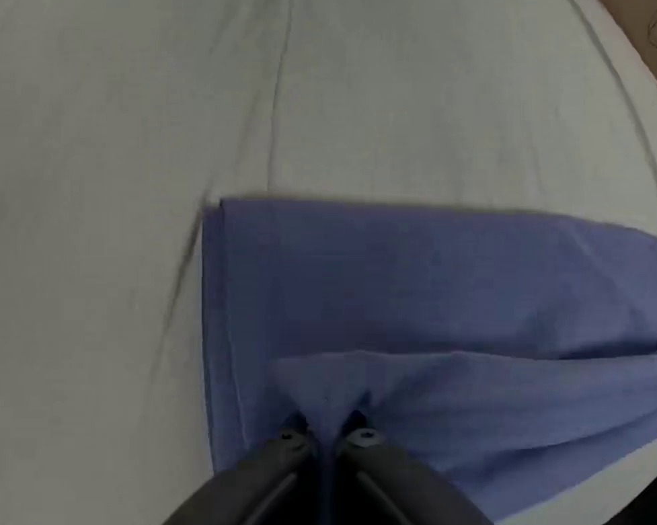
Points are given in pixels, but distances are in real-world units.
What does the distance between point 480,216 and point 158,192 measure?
174mm

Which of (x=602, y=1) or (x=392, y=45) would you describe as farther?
(x=602, y=1)

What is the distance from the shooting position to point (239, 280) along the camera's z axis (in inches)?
6.17

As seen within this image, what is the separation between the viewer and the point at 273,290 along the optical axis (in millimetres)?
160

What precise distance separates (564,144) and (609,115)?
17.1cm

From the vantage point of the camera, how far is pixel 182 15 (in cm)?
19.5

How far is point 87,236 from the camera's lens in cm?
14.1

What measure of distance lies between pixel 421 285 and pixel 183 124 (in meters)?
0.141

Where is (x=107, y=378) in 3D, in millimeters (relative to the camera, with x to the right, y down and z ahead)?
(-84, 45, 127)

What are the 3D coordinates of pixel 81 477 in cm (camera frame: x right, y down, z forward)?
(-9.3, 8.2, 11.1)

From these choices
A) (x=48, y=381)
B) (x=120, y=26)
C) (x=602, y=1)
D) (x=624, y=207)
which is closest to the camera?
(x=48, y=381)

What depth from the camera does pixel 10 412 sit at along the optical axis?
0.108 m

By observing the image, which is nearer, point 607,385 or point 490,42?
point 607,385

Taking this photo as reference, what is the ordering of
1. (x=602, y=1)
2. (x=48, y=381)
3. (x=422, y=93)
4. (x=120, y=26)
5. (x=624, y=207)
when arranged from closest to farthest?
1. (x=48, y=381)
2. (x=120, y=26)
3. (x=422, y=93)
4. (x=624, y=207)
5. (x=602, y=1)

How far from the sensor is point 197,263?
154 mm

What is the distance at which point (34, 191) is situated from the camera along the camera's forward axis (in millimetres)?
137

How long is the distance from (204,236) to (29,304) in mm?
81

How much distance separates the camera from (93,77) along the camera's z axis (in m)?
0.163

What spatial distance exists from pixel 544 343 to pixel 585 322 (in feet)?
0.136

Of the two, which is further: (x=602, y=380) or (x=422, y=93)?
(x=422, y=93)

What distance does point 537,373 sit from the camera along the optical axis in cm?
17.8

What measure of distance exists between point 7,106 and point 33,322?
0.388 feet

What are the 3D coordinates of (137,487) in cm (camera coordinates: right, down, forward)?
(-7.2, 8.5, 11.7)
